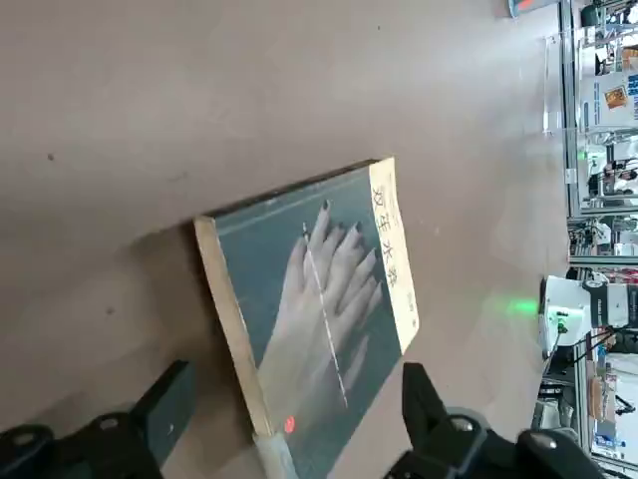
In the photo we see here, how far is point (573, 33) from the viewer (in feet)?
6.089

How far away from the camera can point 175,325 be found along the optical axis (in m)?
0.186

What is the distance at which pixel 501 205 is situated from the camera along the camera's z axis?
0.706 metres

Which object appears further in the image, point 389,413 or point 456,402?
point 456,402

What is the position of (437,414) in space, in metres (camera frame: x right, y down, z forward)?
(0.032, 0.047, 0.106)

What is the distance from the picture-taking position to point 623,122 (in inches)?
41.96

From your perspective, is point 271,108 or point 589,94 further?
point 589,94

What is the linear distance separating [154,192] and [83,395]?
9.0 cm

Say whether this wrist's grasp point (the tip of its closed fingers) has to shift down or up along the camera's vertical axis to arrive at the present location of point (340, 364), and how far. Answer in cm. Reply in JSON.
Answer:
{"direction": "down", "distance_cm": 2.6}

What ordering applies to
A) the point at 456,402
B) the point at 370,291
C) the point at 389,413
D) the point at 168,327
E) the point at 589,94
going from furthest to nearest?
the point at 589,94, the point at 456,402, the point at 389,413, the point at 370,291, the point at 168,327

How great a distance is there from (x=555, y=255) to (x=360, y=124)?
4.169 feet

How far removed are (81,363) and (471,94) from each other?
22.88 inches

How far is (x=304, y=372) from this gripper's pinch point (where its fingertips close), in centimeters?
6.1

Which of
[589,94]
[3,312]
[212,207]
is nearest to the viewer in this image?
[3,312]

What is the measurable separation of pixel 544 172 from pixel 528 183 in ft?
0.881

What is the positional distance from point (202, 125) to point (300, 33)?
11.2 centimetres

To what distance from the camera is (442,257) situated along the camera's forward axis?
466 millimetres

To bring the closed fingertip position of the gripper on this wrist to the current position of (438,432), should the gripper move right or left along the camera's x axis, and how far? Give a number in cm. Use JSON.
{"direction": "right", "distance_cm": 3.7}

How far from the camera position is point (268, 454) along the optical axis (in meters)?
0.195

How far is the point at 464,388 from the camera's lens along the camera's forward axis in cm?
52.7

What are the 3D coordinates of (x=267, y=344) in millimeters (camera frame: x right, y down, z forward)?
(-26, 49, 189)

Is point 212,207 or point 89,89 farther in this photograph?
point 212,207

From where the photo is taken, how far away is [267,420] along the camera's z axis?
7.42 inches

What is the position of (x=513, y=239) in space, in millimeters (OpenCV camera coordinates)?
(396, -11, 790)

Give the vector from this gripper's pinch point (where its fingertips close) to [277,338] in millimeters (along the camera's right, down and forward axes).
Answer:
(-14, -3, 40)

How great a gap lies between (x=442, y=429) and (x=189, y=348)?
13.6 centimetres

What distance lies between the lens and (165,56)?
0.181m
